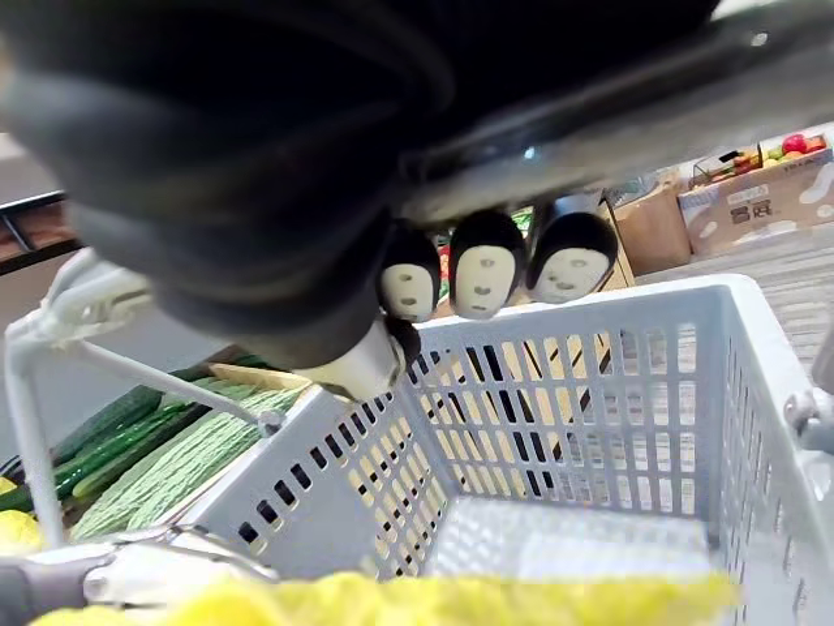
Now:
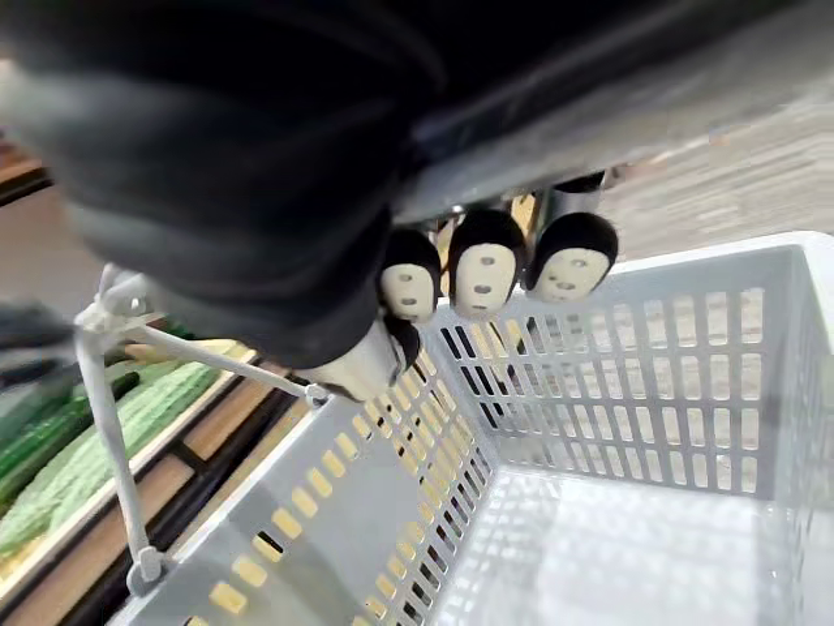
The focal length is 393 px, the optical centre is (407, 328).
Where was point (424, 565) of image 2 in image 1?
out of view
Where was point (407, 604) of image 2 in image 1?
out of view
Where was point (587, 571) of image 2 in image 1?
out of view
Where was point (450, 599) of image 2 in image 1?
out of view
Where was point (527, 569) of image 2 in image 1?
out of view
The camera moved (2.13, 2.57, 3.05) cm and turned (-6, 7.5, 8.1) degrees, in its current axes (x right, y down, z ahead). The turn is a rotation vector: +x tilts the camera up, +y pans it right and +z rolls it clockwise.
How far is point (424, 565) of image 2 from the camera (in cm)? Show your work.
Match in image 1: out of view, so can't triangulate
Depth ≈ 30.3 cm
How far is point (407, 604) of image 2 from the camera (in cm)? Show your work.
Match in image 1: out of view, so can't triangulate
Depth ≈ 28.5 cm
